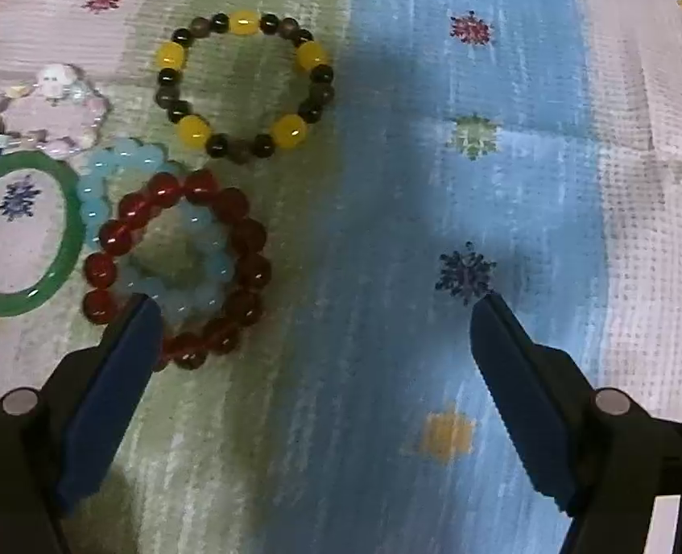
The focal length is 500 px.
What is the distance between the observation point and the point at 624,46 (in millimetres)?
205

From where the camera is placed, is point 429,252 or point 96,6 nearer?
point 429,252

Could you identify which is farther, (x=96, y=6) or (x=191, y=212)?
(x=96, y=6)

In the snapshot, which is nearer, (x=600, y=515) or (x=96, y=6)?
(x=600, y=515)

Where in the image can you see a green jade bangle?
(10, 233)

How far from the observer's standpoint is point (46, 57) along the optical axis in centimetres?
20.2

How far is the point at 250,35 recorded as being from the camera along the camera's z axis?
20.5cm

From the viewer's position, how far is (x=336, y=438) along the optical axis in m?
0.17

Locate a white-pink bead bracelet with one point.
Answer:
(53, 110)

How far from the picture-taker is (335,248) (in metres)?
0.18

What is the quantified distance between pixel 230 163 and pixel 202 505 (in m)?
0.13

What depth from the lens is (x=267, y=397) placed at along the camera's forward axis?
0.17m

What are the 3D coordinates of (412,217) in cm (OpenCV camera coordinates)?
(2.8, -2.2, 18.8)

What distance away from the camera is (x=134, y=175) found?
18.8 centimetres

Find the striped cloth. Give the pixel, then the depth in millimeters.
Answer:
(464, 59), 203 millimeters

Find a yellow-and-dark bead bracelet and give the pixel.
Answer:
(245, 85)

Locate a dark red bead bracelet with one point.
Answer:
(178, 268)

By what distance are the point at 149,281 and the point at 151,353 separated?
0.252 feet

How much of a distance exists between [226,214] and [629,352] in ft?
0.56

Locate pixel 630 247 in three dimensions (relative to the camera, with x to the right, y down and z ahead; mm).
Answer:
(123, -7, 184)

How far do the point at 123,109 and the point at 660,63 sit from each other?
0.27 metres

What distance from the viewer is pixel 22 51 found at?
0.20 meters
